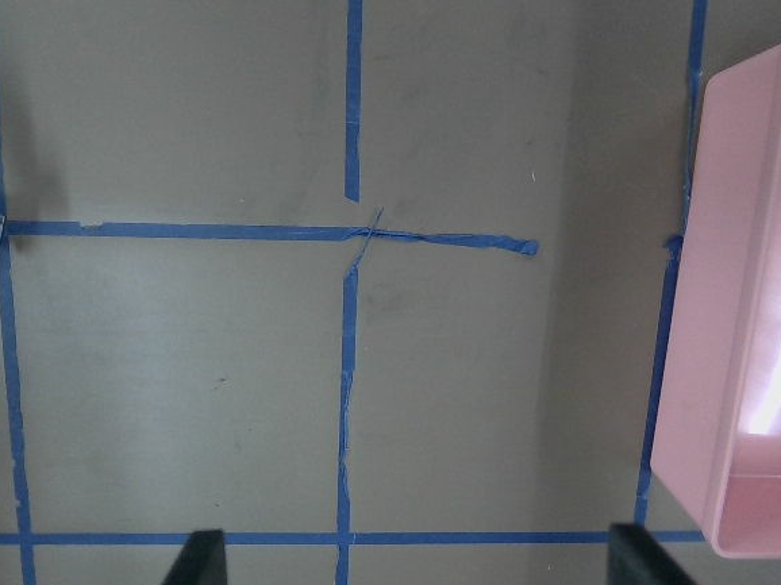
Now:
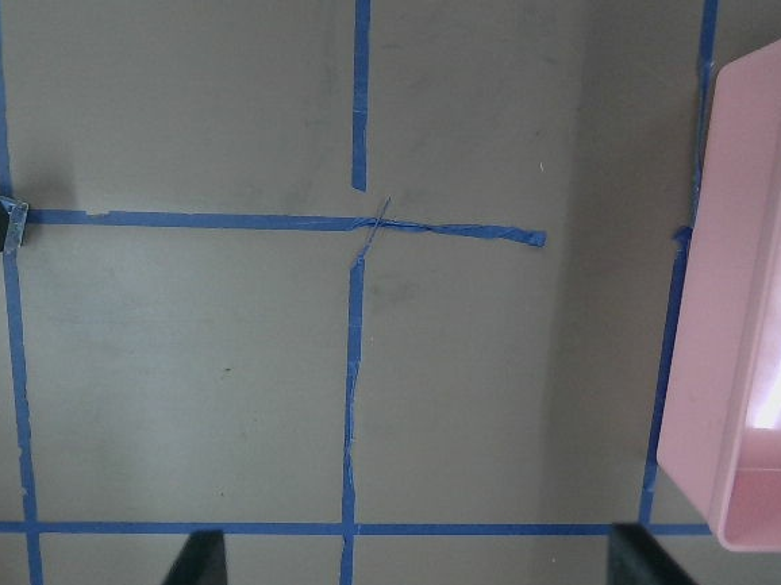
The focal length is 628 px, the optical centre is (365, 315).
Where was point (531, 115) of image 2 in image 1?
[522, 125]
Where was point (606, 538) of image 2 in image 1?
[603, 544]
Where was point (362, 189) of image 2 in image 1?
[355, 200]
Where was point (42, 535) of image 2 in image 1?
[37, 547]
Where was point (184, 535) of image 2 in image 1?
[181, 543]
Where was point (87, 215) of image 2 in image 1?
[80, 226]
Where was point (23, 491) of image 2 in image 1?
[17, 503]
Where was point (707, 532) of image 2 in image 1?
[701, 539]
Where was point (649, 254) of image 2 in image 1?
[640, 262]
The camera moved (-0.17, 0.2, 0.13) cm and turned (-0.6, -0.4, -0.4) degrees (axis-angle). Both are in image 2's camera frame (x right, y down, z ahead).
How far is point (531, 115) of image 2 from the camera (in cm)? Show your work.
In image 1: (522, 125)
Lens distortion: small
Without the rotation = (522, 125) rotated by (0.6, 0.4, 0.4) degrees = (529, 119)
Shift in y = 119 - 115 = 4 px, too small to triangulate
Depth by eye: about 43.3 cm
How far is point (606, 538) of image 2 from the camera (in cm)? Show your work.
In image 1: (603, 544)
Lens distortion: small
Without the rotation = (603, 544) rotated by (0.6, 0.4, 0.4) degrees = (606, 539)
Shift in y = 539 - 538 = 1 px, too small to triangulate
Depth by eye: about 50.3 cm
